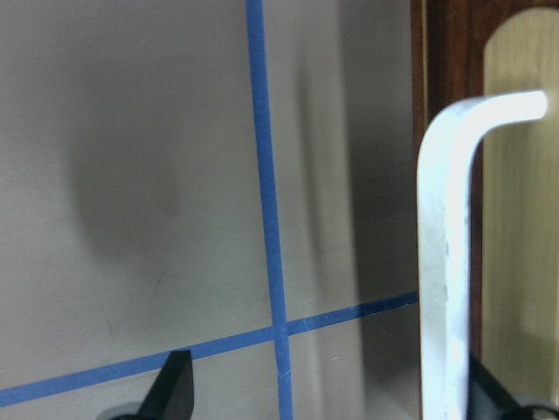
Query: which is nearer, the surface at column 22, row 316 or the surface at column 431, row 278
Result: The surface at column 22, row 316 and the surface at column 431, row 278 differ in depth, and the closer of them is the surface at column 431, row 278.
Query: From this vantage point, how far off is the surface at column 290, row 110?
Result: In camera coordinates, the surface at column 290, row 110 has a depth of 24.3 centimetres.
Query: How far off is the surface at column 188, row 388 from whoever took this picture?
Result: Measured from the camera, the surface at column 188, row 388 is 13.1 centimetres away.
